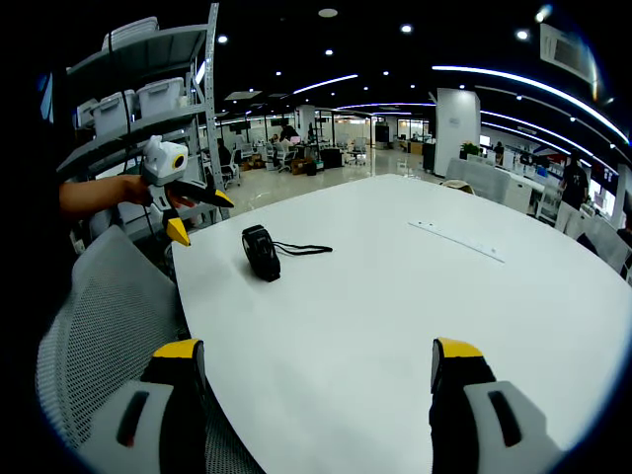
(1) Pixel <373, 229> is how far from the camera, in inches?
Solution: About 20.8 in.
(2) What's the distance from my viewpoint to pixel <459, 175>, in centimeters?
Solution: About 104.8 cm.
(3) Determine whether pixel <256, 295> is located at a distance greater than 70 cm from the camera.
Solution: No.
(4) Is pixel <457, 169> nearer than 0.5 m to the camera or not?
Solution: No.
